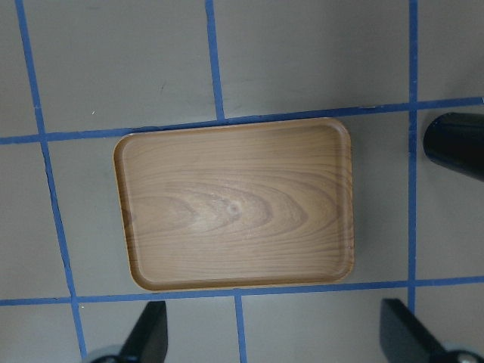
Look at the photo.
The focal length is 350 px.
How far is the tray at pixel x=237, y=206 from me, looking through this camera? (in cm) A rough figure will do. Return JSON.
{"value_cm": 47}
What lateral offset separates the tray at pixel x=237, y=206 from the gripper's fingertips? (in cm) A rough figure will do. Return JSON. Use signs: + is right.
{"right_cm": -2}
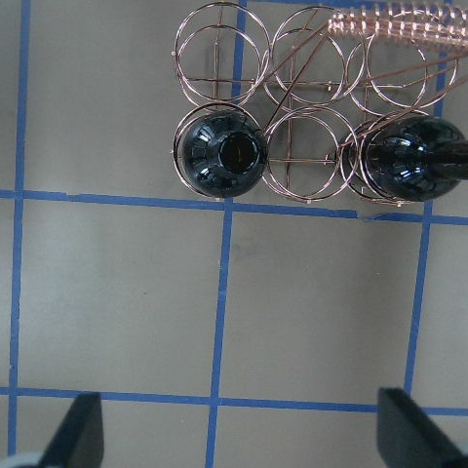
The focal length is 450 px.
How far is the bottle at pixel x=225, y=148 from me, looking through this camera? (in cm) A rough figure will do. Return JSON.
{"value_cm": 27}
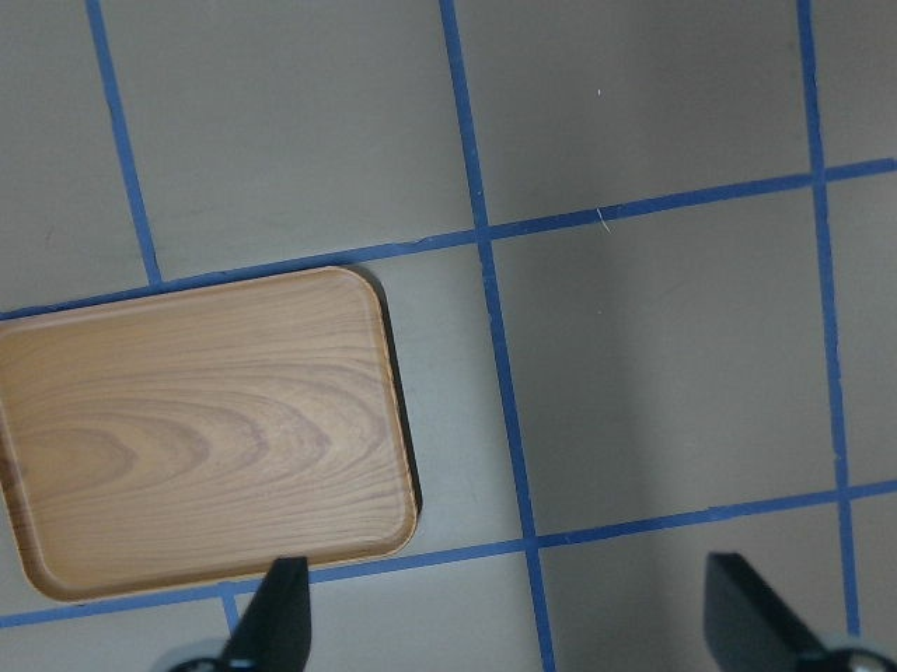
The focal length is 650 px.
How far is the tray at pixel x=194, y=434 from me, looking through this camera? (in cm) A rough figure will do. Return JSON.
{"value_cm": 49}
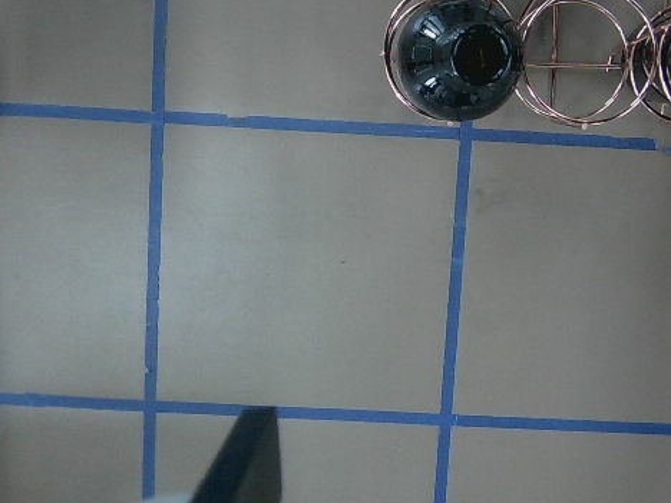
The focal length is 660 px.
How far is the bottle at pixel x=460, y=48 from me, looking through this camera? (in cm) A rough figure will do. Return JSON.
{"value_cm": 27}
